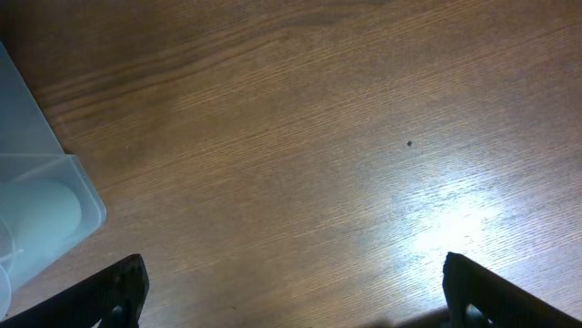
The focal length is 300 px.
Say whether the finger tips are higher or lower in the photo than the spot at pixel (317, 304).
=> Higher.
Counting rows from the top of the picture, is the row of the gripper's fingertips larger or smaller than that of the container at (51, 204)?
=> Larger.
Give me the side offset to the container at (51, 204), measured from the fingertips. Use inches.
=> Left 8.7 in.
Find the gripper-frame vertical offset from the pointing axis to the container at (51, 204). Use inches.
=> Down 3.0 in.
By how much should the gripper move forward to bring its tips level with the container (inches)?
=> 6.2 in.
